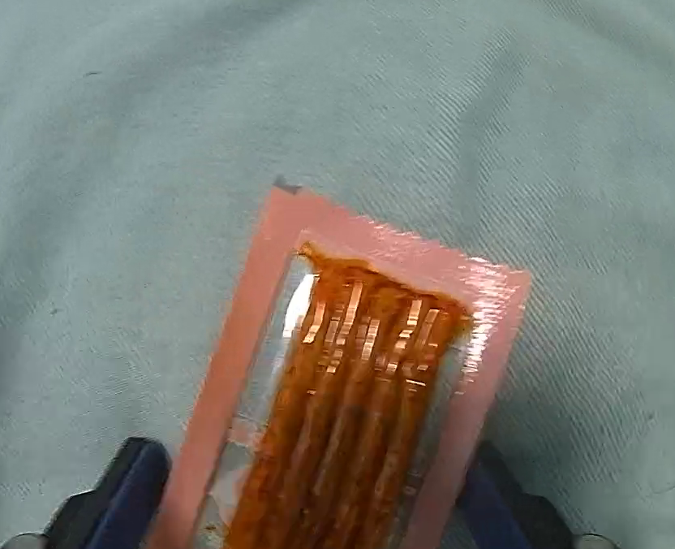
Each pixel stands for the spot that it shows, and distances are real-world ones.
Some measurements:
distance from point (536, 457) to point (414, 387): 1.5 in
measured depth of point (371, 252): 4.7 in
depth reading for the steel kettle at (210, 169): not in this picture
3D dist point (101, 531) to the pink snack packet at (333, 426): 2.1 in
